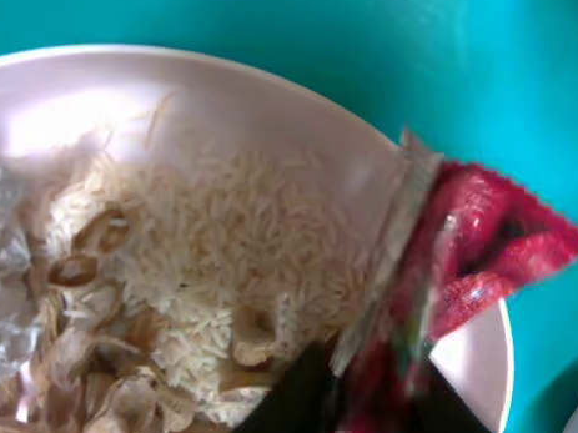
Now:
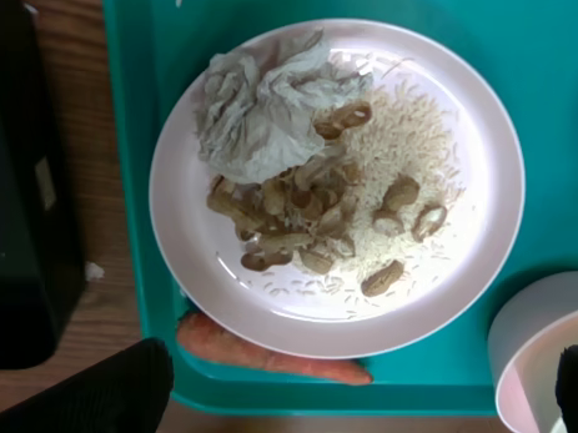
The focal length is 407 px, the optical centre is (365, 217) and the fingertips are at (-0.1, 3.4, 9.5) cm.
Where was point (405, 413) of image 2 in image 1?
out of view
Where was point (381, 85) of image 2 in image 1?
[151, 157]
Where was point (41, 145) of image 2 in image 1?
out of view
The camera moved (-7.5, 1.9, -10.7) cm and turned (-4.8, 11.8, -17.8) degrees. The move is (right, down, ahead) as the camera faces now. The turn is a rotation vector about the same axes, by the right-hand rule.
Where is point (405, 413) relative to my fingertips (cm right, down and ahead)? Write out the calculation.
Match in image 1: out of view, so can't triangulate
Depth ≈ 28.9 cm
Right of the camera ≈ 2.8 cm
Down from the camera ≈ 14.1 cm
Offset = (right, down, depth) − fingertips = (2.8, 14.1, 28.9) − (-0.1, 3.4, 9.5) = (2.9, 10.7, 19.4) cm
Is that point where the fingertips would close? no
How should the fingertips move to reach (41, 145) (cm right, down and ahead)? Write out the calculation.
Match in image 1: out of view, so can't triangulate
Depth ≈ 17.9 cm
Right of the camera ≈ -14.5 cm
Down from the camera ≈ -3.2 cm
Offset = (right, down, depth) − fingertips = (-14.5, -3.2, 17.9) − (-0.1, 3.4, 9.5) = (-14.4, -6.6, 8.4) cm
Is that point where the fingertips would close? no
